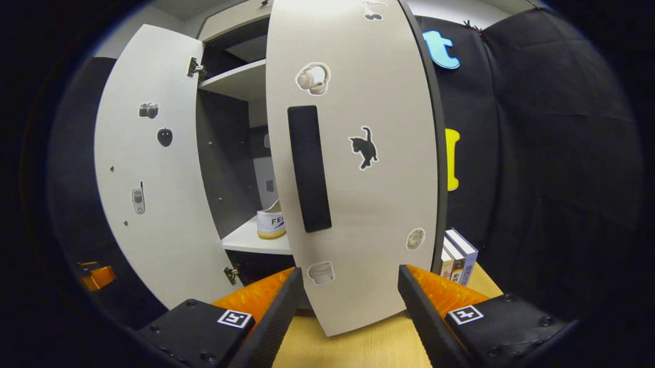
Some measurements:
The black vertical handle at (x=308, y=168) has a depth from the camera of 252 mm.
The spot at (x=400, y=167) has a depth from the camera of 290 mm.
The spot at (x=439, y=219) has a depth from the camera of 323 mm.
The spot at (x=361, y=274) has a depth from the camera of 307 mm.
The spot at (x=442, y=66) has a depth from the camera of 620 mm.
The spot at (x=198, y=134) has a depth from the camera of 394 mm.
